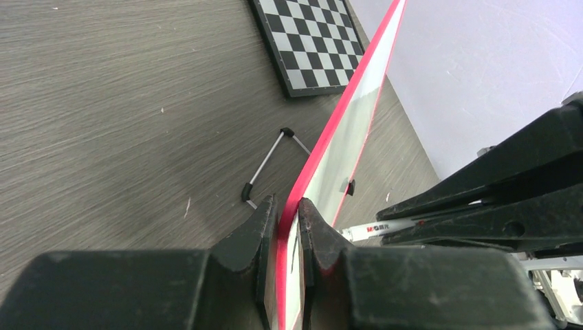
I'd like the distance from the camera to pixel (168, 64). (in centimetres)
It's 38.4 centimetres away.
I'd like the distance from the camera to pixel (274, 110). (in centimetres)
It's 49.0 centimetres away.
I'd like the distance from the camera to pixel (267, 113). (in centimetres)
It's 47.8 centimetres away.
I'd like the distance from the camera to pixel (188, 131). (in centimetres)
It's 37.7 centimetres away.
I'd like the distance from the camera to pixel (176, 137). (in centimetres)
It's 36.5 centimetres away.
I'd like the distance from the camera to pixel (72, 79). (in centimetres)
It's 30.6 centimetres away.
